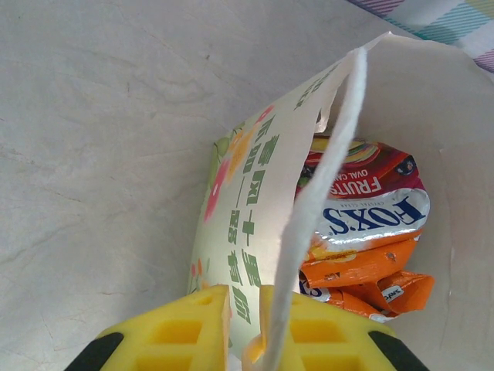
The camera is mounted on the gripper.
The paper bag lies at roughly 21 centimeters from the camera.
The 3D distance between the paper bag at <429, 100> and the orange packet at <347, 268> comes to 14 centimeters.
